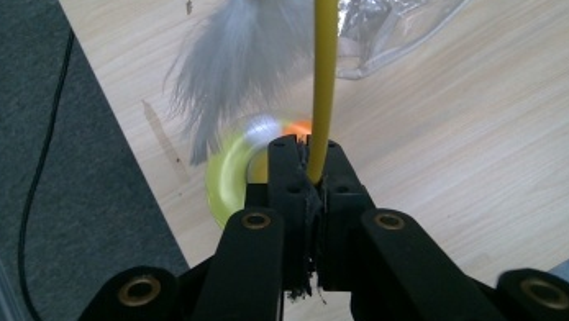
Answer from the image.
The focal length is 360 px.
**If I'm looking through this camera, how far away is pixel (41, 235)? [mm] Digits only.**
946

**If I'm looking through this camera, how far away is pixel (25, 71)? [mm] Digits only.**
970

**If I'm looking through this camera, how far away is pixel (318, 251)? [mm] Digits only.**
90

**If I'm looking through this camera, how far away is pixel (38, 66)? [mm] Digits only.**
972

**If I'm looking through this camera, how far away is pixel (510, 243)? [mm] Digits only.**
339

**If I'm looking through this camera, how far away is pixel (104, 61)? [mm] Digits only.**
336

